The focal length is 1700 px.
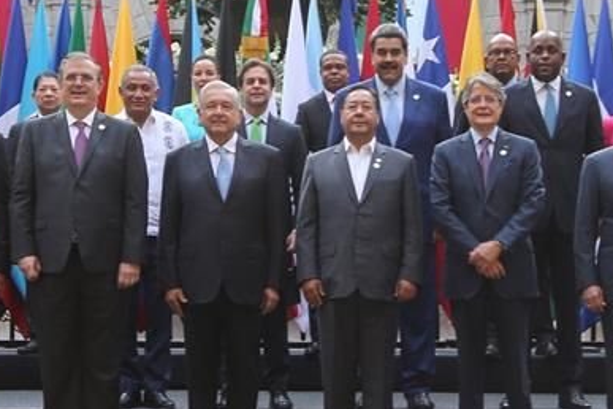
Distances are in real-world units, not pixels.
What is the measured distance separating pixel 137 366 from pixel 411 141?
79.6 inches

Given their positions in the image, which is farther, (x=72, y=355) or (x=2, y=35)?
(x=2, y=35)

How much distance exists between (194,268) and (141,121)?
5.06 ft

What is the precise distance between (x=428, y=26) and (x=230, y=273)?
6711mm

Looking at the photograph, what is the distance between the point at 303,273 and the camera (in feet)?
27.4

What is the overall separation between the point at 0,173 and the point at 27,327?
2.71 metres

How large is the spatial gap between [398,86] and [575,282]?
5.02 feet

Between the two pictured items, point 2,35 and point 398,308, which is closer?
point 398,308

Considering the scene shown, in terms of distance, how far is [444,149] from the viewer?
338 inches

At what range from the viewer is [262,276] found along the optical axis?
8.30 m

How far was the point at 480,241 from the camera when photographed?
8.47 m

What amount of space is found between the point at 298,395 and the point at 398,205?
2.22 meters

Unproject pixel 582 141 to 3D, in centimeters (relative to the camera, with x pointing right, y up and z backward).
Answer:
(154, 35, -964)

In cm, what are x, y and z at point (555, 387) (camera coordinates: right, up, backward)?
(143, -106, -1001)

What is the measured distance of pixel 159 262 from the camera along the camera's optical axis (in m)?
8.47

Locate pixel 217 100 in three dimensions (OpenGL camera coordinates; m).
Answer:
(-0.43, 0.51, -8.31)

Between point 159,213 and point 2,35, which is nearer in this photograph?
point 159,213

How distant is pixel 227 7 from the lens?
41.7 feet

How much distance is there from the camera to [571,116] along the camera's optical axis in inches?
380

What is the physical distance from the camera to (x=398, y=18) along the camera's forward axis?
14.1m

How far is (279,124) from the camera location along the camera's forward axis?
943 cm
